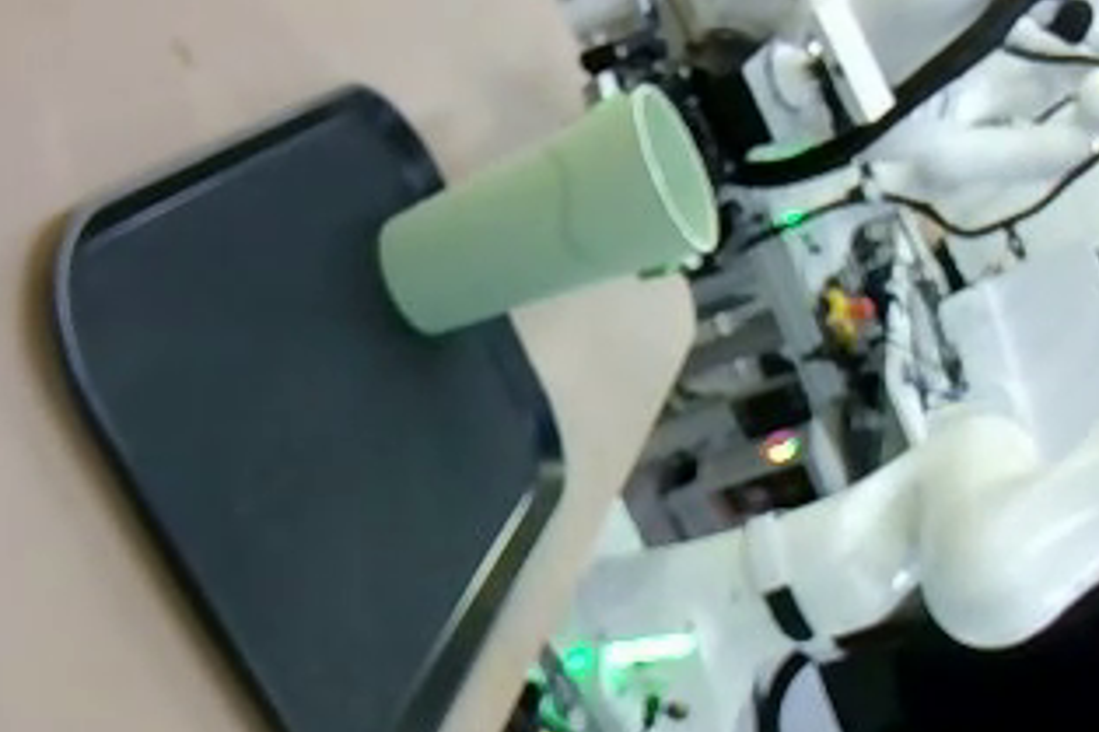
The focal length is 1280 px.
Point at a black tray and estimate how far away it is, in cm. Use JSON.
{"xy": [341, 478], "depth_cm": 56.3}
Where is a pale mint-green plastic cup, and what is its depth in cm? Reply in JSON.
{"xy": [610, 197], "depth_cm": 59.3}
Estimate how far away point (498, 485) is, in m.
0.69
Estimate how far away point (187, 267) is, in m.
0.51
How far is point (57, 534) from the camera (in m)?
0.40
